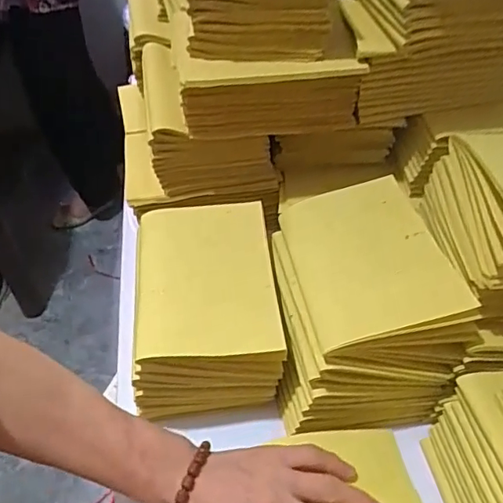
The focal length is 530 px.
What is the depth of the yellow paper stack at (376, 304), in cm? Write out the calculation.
Endpoints: (376, 178), (376, 426)
True size ≈ 21.3 cm
Size in pixels = 426 - 178 = 248 px
Depth = focal length · true size / size in pixels = 530 · 21.3 / 248 = 45.5 cm
